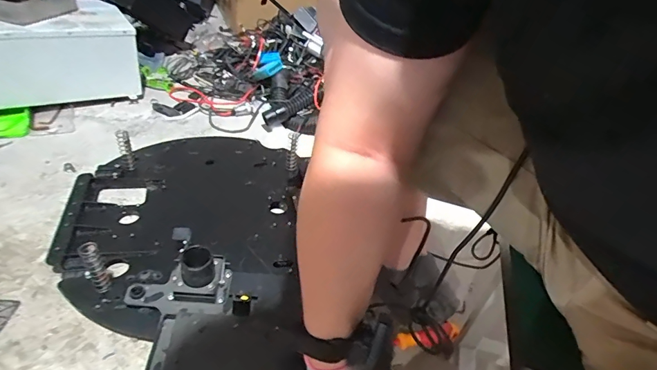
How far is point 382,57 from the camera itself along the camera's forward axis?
0.960 feet

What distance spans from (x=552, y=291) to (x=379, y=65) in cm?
26.0

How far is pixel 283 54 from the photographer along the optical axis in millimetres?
1377

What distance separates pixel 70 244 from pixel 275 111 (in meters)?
0.611

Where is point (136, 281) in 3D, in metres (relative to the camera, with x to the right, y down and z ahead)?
(-0.320, 0.161, 0.673)

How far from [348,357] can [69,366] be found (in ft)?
1.419

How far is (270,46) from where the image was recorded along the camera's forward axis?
1401 mm

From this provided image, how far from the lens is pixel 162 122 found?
1.116m

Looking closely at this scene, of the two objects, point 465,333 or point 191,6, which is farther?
point 191,6

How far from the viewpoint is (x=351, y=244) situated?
1.242 ft

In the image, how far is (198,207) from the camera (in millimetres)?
839

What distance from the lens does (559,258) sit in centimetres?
35.8

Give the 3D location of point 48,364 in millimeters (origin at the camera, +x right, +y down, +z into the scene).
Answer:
(-401, 256, 573)

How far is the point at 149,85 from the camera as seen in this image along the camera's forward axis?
123.6 cm

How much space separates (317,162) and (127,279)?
1.604 feet

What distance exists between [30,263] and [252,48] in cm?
97.4

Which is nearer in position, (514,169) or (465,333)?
(514,169)

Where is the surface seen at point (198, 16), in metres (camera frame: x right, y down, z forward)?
(-0.546, -0.706, 1.737)

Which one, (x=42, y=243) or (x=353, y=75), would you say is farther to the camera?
(x=42, y=243)

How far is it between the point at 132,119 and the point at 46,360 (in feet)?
2.230

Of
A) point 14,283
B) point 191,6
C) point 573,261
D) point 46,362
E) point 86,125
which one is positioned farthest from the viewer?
point 191,6

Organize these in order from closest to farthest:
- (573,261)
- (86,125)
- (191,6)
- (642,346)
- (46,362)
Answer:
(642,346), (573,261), (46,362), (86,125), (191,6)

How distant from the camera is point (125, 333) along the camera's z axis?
24.43 inches
